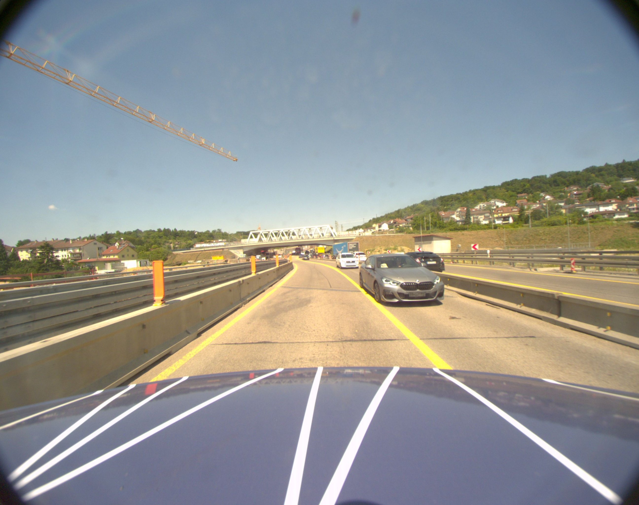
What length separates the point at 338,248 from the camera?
187ft

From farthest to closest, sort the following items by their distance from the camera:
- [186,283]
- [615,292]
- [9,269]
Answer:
[9,269]
[615,292]
[186,283]

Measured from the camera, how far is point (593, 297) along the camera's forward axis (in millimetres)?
7145

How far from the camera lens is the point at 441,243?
157 feet

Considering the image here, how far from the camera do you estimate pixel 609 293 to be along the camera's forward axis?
737 cm

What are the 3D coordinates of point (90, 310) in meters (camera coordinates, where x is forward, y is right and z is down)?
(3.68, -3.78, 0.90)

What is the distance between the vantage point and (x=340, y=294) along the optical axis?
9.06 m

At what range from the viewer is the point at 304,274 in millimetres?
18089

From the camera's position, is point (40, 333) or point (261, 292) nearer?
point (40, 333)

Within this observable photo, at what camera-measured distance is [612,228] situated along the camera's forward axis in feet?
221

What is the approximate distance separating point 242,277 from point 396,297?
680 cm

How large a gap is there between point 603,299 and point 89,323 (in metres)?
12.7

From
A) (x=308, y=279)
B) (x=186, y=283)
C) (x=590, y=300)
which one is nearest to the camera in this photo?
(x=186, y=283)

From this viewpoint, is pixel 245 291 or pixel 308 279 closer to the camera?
pixel 245 291

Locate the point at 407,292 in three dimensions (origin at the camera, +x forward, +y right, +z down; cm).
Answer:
(683, 263, 114)

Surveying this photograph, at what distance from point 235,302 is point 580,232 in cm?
10408

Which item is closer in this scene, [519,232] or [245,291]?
[245,291]

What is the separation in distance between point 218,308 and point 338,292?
5.29 m

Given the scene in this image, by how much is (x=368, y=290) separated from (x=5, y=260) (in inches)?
4936

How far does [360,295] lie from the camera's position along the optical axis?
8.79 m

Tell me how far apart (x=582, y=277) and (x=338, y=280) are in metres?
11.9

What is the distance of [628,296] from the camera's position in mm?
7080

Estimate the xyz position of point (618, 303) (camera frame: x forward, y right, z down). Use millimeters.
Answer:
(6230, 8277, 1355)
